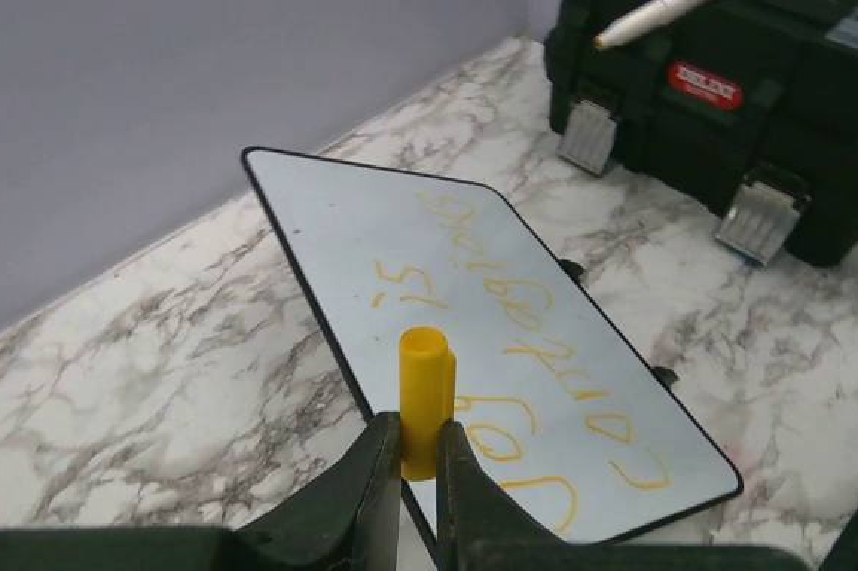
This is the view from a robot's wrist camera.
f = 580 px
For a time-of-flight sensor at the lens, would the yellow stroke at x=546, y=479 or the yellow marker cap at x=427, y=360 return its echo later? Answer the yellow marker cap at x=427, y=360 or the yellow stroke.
the yellow stroke
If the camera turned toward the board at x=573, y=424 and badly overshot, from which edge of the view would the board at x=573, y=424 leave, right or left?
left
